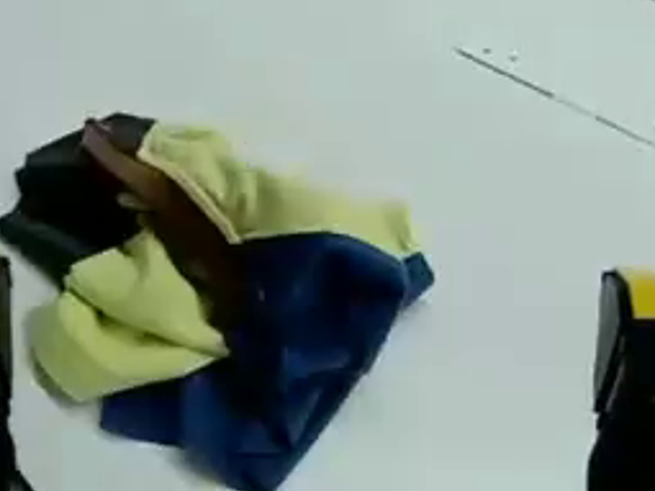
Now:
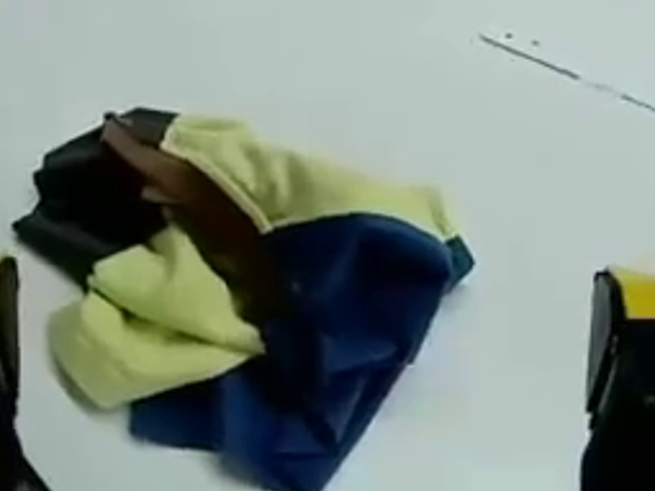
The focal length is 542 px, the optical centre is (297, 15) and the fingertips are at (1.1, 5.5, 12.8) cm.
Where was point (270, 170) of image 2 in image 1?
[241, 185]
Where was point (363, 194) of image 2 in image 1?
[327, 212]
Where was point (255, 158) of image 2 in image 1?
[227, 171]
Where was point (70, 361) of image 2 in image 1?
[45, 356]
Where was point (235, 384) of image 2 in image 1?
[199, 384]
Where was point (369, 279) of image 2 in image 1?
[329, 293]
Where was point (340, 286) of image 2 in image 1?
[301, 298]
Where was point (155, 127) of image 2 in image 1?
[133, 134]
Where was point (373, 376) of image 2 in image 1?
[330, 383]
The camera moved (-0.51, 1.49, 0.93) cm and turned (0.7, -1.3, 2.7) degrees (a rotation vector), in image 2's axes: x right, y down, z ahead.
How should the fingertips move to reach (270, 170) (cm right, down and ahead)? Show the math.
Match in image 1: (241, 185)
Lens distortion: too large to triangulate
Estimated depth ≈ 24.4 cm
Right of the camera ≈ -1.2 cm
Down from the camera ≈ 7.2 cm
Offset = (right, down, depth) − fingertips = (-1.2, 7.2, 24.4) − (1.1, 5.5, 12.8) = (-2.3, 1.7, 11.6) cm
Would the fingertips close on that exact spot? no
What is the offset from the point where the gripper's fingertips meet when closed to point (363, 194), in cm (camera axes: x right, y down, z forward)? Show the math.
Match in image 1: (327, 212)
Lens distortion: too large to triangulate
Estimated depth ≈ 22.2 cm
Right of the camera ≈ 2.8 cm
Down from the camera ≈ 7.7 cm
Offset = (right, down, depth) − fingertips = (2.8, 7.7, 22.2) − (1.1, 5.5, 12.8) = (1.7, 2.2, 9.4) cm
Would the fingertips close on that exact spot? no
